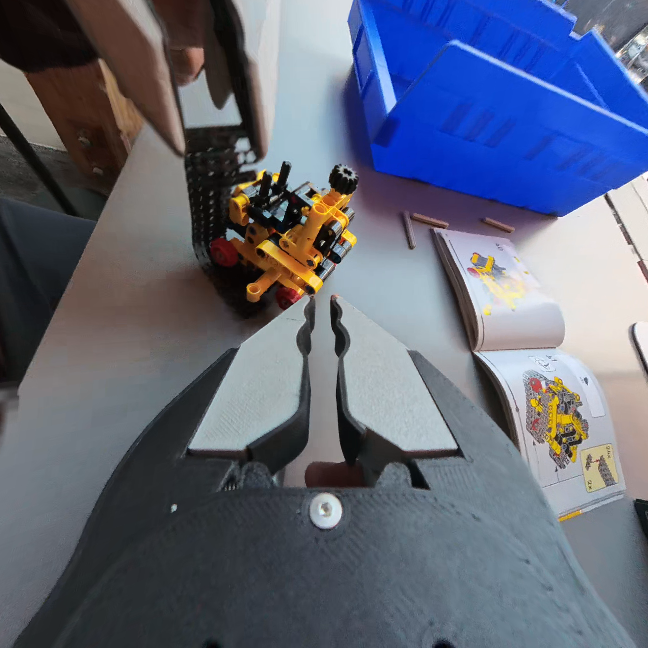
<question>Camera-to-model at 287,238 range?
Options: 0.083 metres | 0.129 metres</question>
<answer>0.129 metres</answer>
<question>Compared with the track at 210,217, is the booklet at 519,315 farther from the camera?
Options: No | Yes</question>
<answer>Yes</answer>
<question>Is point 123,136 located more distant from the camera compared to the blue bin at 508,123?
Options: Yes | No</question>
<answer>Yes</answer>
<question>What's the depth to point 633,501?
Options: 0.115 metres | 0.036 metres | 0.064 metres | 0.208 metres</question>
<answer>0.208 metres</answer>
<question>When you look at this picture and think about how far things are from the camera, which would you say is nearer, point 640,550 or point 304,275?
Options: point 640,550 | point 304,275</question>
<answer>point 304,275</answer>
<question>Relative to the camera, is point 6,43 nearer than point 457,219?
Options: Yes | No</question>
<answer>Yes</answer>
